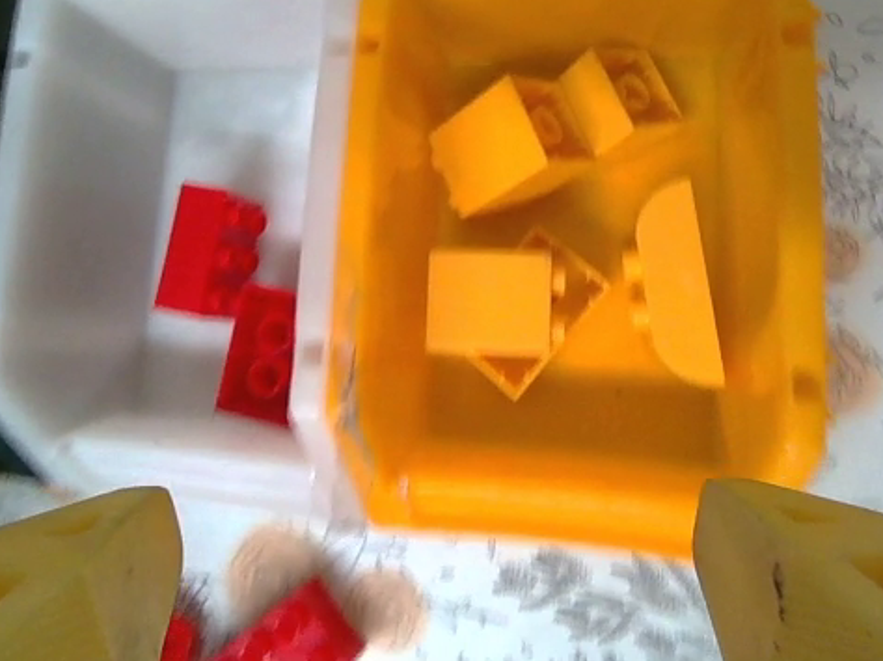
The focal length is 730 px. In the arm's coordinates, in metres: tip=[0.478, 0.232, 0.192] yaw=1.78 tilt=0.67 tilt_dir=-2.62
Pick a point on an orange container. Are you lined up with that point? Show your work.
Orange container: pixel (602, 455)
Where the gripper would land if lowered vertically: (548, 432)
Error right in the picture ≈ 0.019 m
Error up in the picture ≈ -0.008 m
Picture right, in the arm's axes = (cos(yaw), sin(yaw)) = (cos(1.78), sin(1.78)) = (-0.208, 0.978)
Picture up, in the arm's axes = (-sin(yaw), cos(yaw)) = (-0.978, -0.208)
Move = error right · picture right + error up · picture up = 0.019 · (-0.208, 0.978) + (-0.008) · (-0.978, -0.208) = (0.004, 0.020) m
Target = tip + move = (0.478, 0.232) + (0.004, 0.020) = (0.482, 0.252) m
Distance to move = √(0.004² + 0.020²) = 0.02040 m
Lined up (within 0.02 m)? 0.02040 ≥ 0.02, so no
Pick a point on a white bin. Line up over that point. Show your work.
White bin: pixel (172, 67)
Where the gripper would land if lowered vertically: (548, 432)
Error right in the picture ≈ -0.147 m
Error up in the picture ≈ 0.149 m
Picture right, in the arm's axes = (cos(yaw), sin(yaw)) = (cos(1.78), sin(1.78)) = (-0.208, 0.978)
Picture up, in the arm's axes = (-sin(yaw), cos(yaw)) = (-0.978, -0.208)
Move = error right · picture right + error up · picture up = -0.147 · (-0.208, 0.978) + 0.149 · (-0.978, -0.208) = (-0.115, -0.175) m
Target = tip + move = (0.478, 0.232) + (-0.115, -0.175) = (0.363, 0.057) m
Distance to move = √((-0.115)² + (-0.175)²) = 0.209 m
Lined up before the move (within 0.02 m)? 0.209 ≥ 0.02, so no
